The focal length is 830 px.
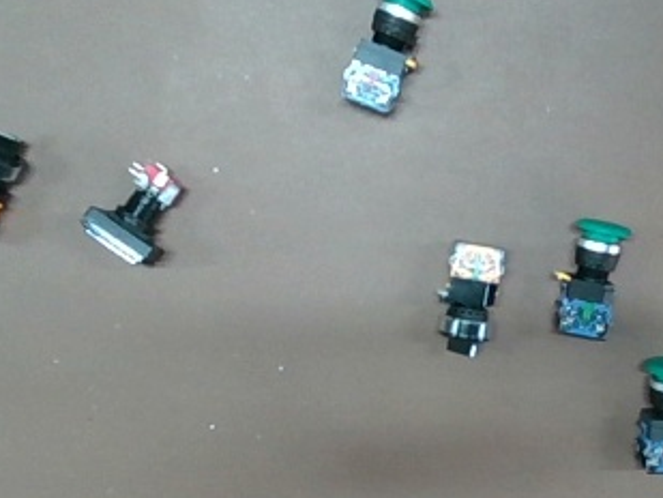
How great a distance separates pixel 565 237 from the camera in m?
0.572

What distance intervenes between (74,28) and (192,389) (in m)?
0.260

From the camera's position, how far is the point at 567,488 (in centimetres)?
58.6

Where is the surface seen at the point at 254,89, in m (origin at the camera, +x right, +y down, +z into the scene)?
(-0.051, -0.107, 0.586)

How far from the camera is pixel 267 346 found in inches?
23.63

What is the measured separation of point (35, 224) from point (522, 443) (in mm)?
381

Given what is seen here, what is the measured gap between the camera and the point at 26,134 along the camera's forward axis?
605mm

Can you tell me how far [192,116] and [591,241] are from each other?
285 mm

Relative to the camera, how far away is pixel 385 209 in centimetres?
58.3

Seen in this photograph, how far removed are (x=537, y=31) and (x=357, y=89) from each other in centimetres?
12.8

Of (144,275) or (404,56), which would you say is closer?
(404,56)

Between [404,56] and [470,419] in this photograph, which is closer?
[404,56]

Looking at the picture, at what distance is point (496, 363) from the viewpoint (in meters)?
0.584

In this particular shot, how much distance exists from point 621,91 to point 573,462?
0.868 ft

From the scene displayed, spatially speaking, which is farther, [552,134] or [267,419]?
[267,419]

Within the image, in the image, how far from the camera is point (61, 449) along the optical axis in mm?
623

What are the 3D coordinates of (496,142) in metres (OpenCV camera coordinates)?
(0.114, -0.072, 0.572)

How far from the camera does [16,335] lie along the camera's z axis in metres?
0.619

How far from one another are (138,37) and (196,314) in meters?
0.192

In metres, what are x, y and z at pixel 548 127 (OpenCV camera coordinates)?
(0.149, -0.082, 0.567)

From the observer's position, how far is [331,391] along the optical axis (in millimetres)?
598
